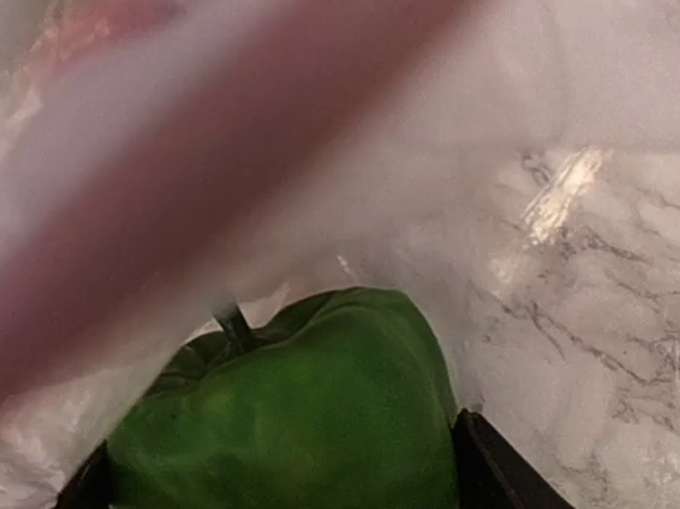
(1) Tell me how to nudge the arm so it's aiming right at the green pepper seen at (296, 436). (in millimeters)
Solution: right by 1 mm and up by 23 mm
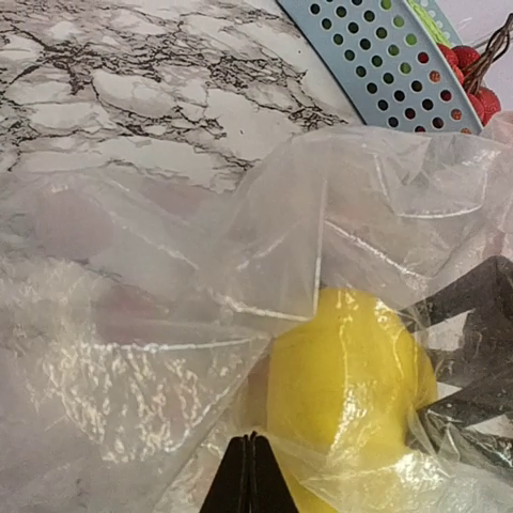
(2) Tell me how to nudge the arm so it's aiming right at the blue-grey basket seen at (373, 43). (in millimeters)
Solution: right by 87 mm and up by 142 mm
